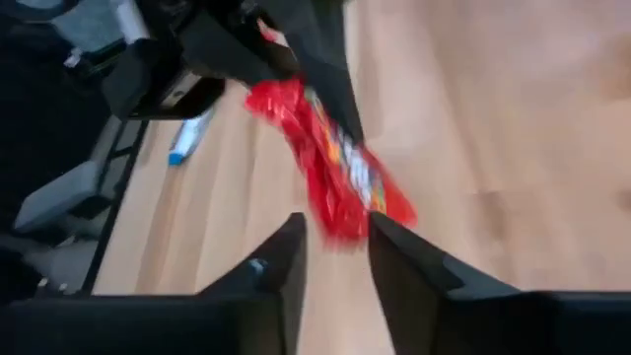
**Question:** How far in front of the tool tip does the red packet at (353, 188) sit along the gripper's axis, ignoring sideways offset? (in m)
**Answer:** Approx. 0.02 m.

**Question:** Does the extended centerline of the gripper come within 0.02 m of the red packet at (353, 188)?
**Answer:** yes

